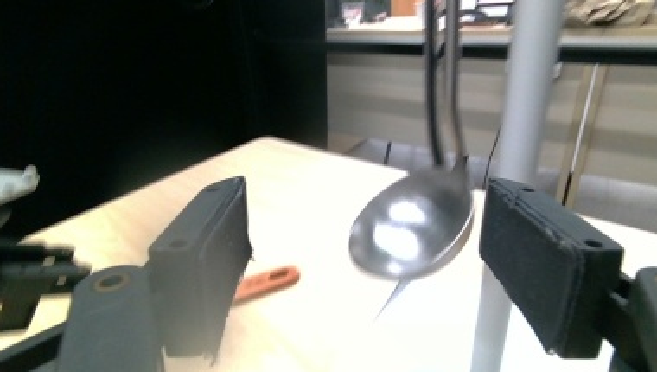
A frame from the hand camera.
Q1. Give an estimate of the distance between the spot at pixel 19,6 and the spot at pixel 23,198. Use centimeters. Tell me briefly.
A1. About 55 centimetres.

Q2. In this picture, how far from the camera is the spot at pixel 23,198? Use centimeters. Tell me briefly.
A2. Its depth is about 113 centimetres.

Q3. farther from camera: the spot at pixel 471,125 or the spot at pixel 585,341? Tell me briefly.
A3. The spot at pixel 471,125 sits farther back.

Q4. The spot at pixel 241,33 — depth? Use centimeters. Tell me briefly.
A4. It's roughly 144 centimetres from the lens.

